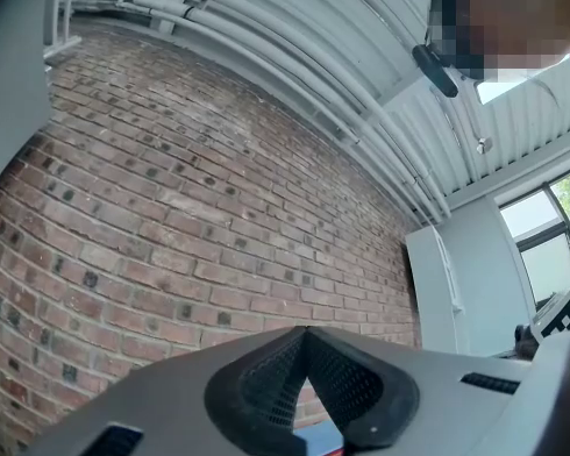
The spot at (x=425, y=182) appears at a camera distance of 150.0 centimetres.
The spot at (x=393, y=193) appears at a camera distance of 178.2 centimetres.
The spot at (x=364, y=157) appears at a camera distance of 147.3 centimetres.
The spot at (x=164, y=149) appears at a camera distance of 54.8 centimetres.
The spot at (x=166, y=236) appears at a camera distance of 45.8 centimetres.
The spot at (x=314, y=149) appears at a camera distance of 112.2 centimetres.
